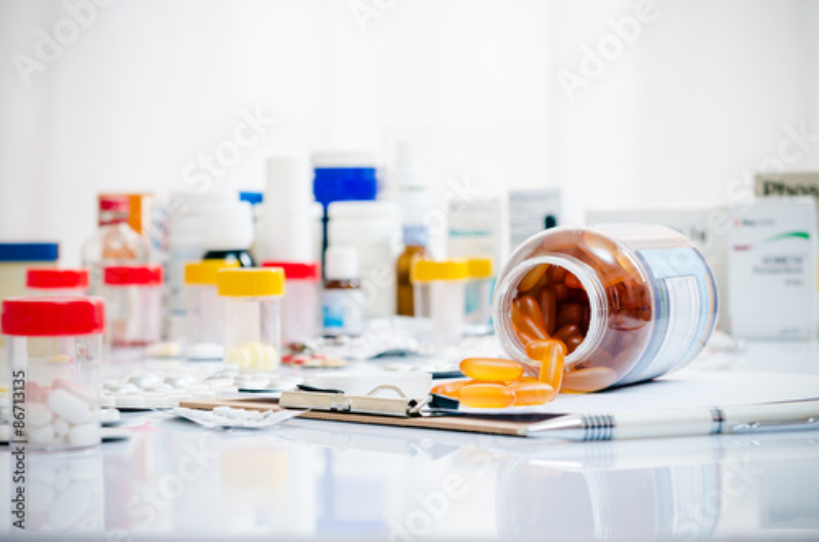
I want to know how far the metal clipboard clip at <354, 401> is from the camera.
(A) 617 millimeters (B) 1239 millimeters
(A) 617 millimeters
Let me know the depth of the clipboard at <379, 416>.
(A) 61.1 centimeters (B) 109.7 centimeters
(A) 61.1 centimeters
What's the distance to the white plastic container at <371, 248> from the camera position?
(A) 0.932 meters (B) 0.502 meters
(A) 0.932 meters
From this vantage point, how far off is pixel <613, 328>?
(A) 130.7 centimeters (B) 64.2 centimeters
(B) 64.2 centimeters
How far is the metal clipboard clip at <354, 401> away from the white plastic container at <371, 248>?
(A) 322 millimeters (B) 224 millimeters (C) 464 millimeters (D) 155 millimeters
(A) 322 millimeters
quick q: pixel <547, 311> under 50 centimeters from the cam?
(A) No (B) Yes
(A) No
